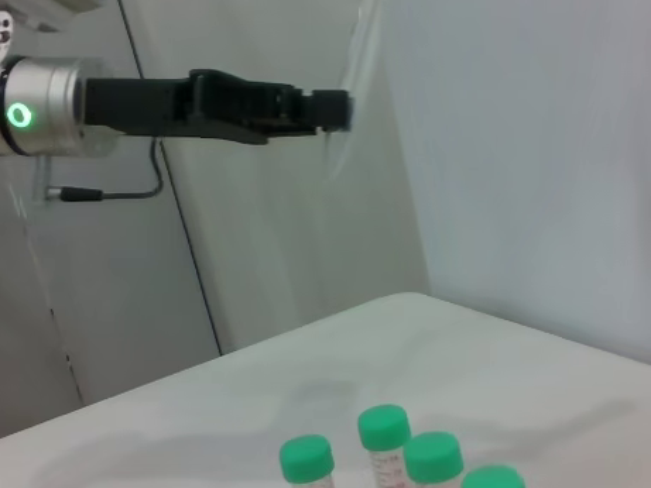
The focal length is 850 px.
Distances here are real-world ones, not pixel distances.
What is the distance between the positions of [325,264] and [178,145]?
647 millimetres

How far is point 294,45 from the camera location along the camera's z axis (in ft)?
4.156

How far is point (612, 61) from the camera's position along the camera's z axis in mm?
581

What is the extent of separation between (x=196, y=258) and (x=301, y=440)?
68.61 inches

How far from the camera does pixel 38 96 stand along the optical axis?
42.9 cm

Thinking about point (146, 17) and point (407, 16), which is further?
point (146, 17)

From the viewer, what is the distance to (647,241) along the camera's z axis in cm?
60.3

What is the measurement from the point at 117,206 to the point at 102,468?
143.6 centimetres

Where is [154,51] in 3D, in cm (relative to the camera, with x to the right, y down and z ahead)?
(-36.5, -41.2, 182.4)

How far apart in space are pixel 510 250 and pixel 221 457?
12.09 inches

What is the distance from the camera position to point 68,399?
2.049 meters

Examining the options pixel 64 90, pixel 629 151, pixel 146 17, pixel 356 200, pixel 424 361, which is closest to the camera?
pixel 64 90

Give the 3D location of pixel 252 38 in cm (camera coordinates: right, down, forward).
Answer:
(-12.0, -33.4, 139.3)

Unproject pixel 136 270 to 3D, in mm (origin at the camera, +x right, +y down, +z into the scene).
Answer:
(-455, 63, 2045)

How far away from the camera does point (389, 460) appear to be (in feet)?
1.073

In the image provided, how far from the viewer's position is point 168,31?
1.723 m

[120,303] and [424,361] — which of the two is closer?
[424,361]

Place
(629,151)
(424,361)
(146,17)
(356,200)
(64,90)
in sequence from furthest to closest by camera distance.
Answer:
(146,17) → (356,200) → (424,361) → (629,151) → (64,90)

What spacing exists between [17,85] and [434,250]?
20.01 inches

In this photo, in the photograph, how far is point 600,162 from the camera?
2.029 feet

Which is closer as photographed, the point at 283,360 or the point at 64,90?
the point at 64,90

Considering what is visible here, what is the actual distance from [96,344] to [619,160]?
1.661 meters

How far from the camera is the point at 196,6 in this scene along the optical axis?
5.119 feet
